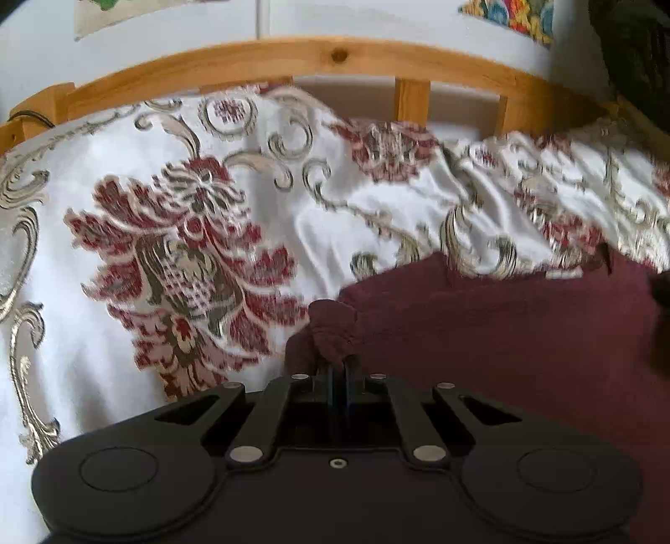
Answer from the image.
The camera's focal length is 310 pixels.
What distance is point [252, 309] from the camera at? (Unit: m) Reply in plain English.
Point [252, 309] is at a depth of 0.191m.
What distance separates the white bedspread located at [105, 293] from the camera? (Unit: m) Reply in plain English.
From the lens, the white bedspread located at [105, 293] is about 0.128m away.
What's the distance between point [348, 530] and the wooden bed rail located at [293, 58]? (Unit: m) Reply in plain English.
Point [348, 530] and the wooden bed rail located at [293, 58] are 0.421m apart.
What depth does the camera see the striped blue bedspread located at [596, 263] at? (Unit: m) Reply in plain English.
I can't tell, because I don't see any striped blue bedspread.
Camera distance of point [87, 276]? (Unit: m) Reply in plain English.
The estimated depth of point [87, 276] from the camera is 0.125m.
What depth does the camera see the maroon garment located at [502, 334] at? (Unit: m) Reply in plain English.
In this image, the depth of the maroon garment located at [502, 334] is roughly 0.186m.
